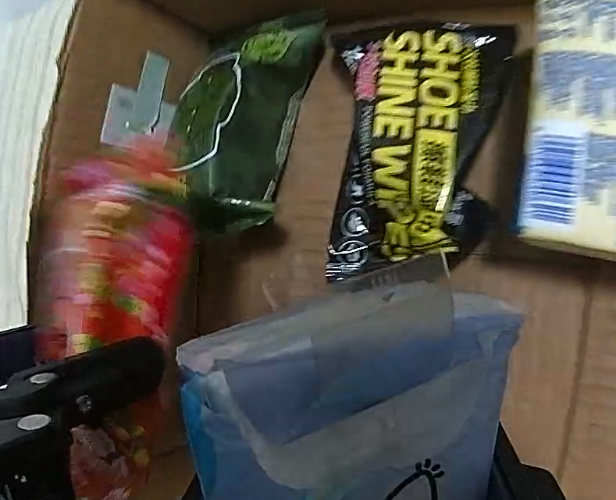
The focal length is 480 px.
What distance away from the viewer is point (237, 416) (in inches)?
2.61

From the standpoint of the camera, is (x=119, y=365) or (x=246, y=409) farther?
(x=119, y=365)

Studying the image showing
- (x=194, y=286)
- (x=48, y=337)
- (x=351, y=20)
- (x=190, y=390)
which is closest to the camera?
(x=190, y=390)

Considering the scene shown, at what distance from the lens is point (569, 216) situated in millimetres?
128

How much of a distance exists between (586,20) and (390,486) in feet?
0.47

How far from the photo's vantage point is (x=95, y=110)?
7.60 inches

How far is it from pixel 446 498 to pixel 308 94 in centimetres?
19.3

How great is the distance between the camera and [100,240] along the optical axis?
0.15m

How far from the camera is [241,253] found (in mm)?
244

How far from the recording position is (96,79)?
191 millimetres

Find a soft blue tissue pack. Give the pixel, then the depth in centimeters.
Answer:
(353, 459), 7.4 centimeters

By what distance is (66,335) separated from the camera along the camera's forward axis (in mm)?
141

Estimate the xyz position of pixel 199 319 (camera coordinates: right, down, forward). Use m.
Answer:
(-0.060, 0.037, 0.255)

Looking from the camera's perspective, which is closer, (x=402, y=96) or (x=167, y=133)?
(x=402, y=96)

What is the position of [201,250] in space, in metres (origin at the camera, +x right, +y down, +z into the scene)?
(-0.058, -0.001, 0.256)

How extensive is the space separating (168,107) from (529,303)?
188 millimetres

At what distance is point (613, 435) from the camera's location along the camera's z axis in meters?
0.15

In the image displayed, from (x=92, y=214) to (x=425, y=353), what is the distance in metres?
0.12
